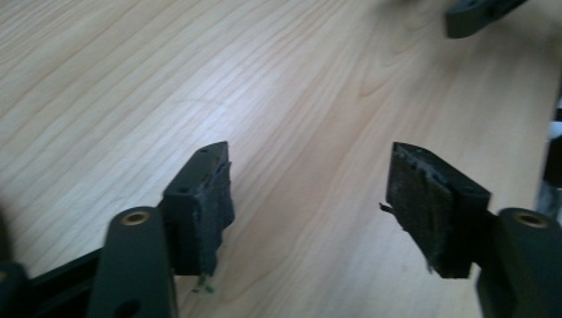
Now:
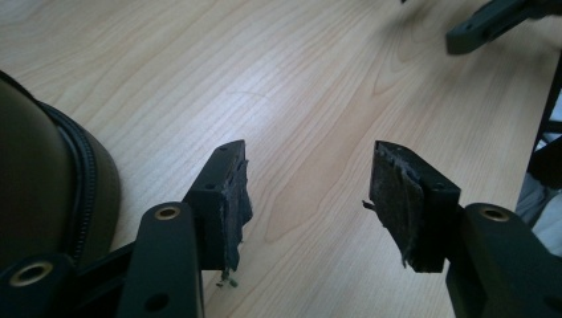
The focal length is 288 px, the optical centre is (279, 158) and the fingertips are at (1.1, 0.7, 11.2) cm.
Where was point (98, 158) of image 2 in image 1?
out of view
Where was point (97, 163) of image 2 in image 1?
out of view
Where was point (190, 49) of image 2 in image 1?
[123, 46]
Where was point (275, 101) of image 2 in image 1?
[236, 109]
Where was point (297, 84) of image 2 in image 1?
[265, 86]
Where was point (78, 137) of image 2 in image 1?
out of view
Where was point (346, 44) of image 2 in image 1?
[327, 34]
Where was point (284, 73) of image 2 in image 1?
[248, 73]
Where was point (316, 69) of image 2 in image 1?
[289, 67]
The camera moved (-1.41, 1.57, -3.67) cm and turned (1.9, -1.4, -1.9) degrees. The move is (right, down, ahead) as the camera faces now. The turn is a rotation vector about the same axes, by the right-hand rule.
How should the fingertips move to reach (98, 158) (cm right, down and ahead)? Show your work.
Same point in image 1: out of view, so can't triangulate
Depth by eye ~ 12.4 cm
Right of the camera = (x - centre x) * depth / focal length = (98 - 279) * 12.4 / 288 = -7.8 cm
Down from the camera = (y - centre y) * depth / focal length = (158 - 158) * 12.4 / 288 = 0.0 cm
Offset = (right, down, depth) - fingertips = (-7.8, 0.0, 12.4) - (1.1, 0.7, 11.2) = (-8.9, -0.7, 1.2) cm
Between the fingers? no
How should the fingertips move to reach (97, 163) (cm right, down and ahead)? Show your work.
Same point in image 1: out of view, so can't triangulate
Depth by eye ~ 12.1 cm
Right of the camera = (x - centre x) * depth / focal length = (97 - 279) * 12.1 / 288 = -7.6 cm
Down from the camera = (y - centre y) * depth / focal length = (163 - 158) * 12.1 / 288 = 0.2 cm
Offset = (right, down, depth) - fingertips = (-7.6, 0.2, 12.1) - (1.1, 0.7, 11.2) = (-8.7, -0.5, 0.9) cm
Between the fingers? no
